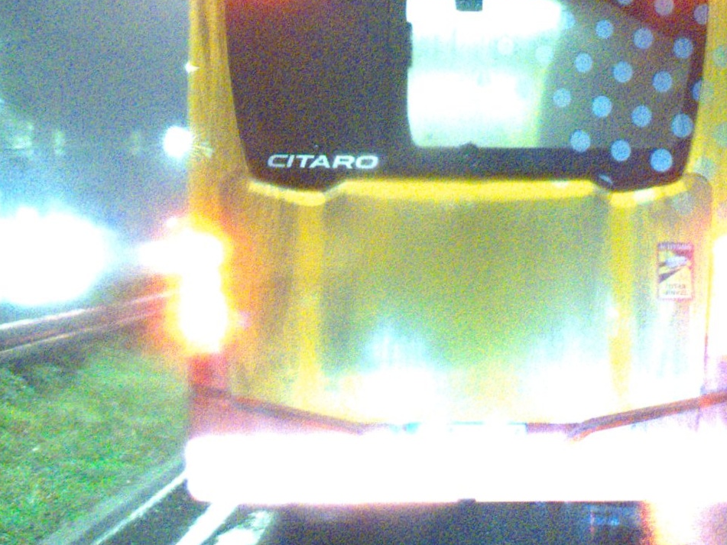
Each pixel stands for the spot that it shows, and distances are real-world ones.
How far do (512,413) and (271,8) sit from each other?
1.98 meters

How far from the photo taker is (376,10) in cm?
535

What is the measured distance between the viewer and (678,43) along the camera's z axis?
5.27m

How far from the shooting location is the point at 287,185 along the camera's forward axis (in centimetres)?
557

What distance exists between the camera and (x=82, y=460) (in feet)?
27.5

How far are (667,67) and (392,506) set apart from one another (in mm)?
2178

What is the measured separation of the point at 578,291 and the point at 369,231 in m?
0.94

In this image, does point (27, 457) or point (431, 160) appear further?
point (27, 457)

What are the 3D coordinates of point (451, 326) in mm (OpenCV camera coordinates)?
(380, 223, 5350)

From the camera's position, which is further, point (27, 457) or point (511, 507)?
point (27, 457)

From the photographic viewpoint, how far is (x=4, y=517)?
21.9 ft

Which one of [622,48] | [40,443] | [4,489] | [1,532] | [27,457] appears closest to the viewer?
[622,48]

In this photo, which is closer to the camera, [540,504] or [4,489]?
[540,504]

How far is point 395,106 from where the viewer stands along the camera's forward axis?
5322 mm

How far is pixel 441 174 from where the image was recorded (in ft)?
17.6

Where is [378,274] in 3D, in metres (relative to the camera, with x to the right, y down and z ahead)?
(0.07, 0.01, 5.37)

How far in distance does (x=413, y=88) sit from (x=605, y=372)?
1444 millimetres

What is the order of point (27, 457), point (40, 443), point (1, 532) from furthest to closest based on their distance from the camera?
1. point (40, 443)
2. point (27, 457)
3. point (1, 532)

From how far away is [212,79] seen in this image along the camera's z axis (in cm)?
545

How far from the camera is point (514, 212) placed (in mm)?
5331

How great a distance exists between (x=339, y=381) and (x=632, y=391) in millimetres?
1271

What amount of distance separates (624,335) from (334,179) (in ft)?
4.64

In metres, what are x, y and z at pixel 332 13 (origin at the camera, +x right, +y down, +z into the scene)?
(-0.13, -1.06, 5.34)
